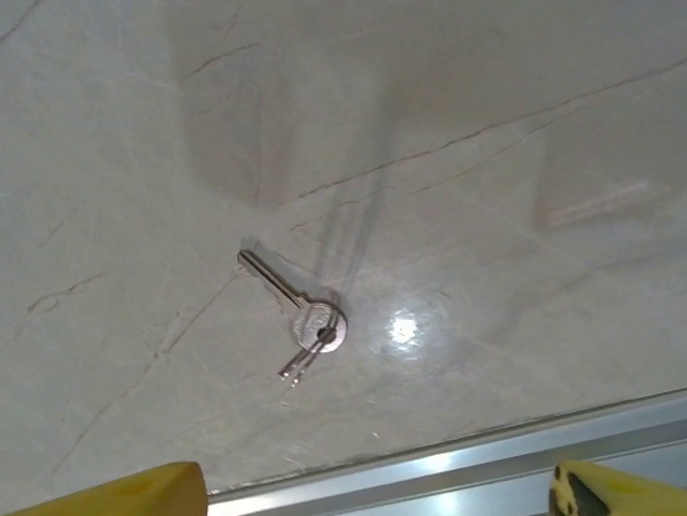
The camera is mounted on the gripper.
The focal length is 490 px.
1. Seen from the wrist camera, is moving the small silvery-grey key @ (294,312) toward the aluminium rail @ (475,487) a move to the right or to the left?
right
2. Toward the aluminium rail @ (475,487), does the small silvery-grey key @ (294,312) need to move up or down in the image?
down
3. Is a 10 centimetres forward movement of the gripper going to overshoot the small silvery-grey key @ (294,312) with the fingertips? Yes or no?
yes
